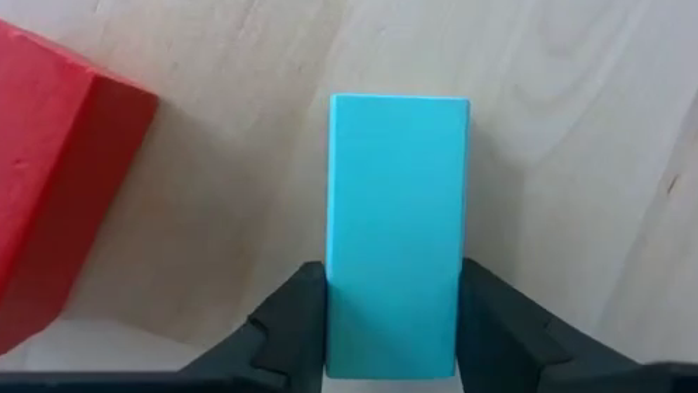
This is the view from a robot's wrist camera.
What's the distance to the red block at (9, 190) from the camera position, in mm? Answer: 78mm
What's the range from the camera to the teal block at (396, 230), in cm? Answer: 9.2cm
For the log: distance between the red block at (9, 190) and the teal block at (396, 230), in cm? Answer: 7.0cm
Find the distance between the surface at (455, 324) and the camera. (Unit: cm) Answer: 9.3cm
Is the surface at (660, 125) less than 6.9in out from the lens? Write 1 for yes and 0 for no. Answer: 1
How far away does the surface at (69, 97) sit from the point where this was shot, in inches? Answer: 3.1in
